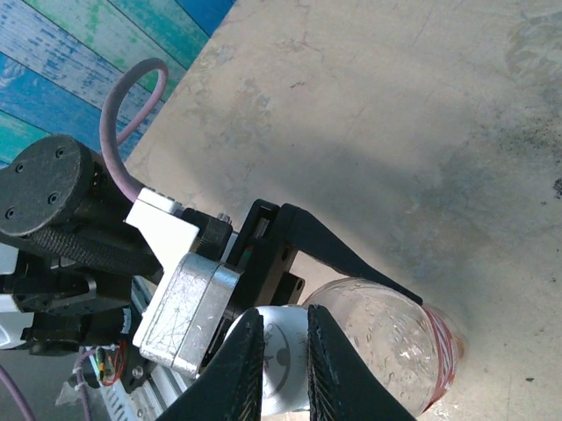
Question: If the wrist camera were remounted upside down, on which side of the red-labelled bottle near (386, 338) would the gripper show up in its photos, right or left?
Answer: Right.

Question: A laser rangefinder at the camera fires one pulse that strikes both the red-labelled bottle near (386, 338) and the white cap near (283, 364). Does the reflection off the red-labelled bottle near (386, 338) come back earlier?
Answer: No.

Question: Of two statements, 'the red-labelled bottle near (386, 338) is left of the centre' and 'the red-labelled bottle near (386, 338) is right of the centre', which is true, the first or the second?
Answer: The second.

